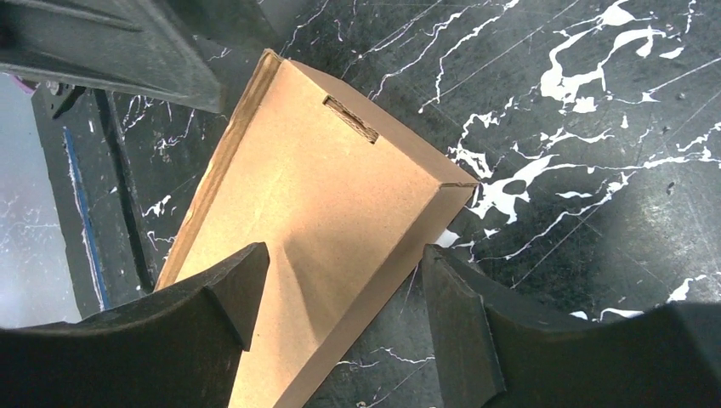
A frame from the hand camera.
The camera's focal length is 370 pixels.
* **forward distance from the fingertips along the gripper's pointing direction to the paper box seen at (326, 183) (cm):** 2.1
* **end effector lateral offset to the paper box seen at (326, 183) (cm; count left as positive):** +0.6
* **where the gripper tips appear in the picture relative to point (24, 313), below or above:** above
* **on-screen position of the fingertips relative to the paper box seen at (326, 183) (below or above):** below
